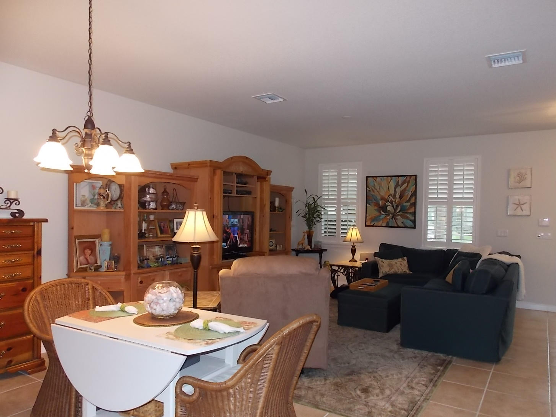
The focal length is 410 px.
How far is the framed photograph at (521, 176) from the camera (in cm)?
635.8
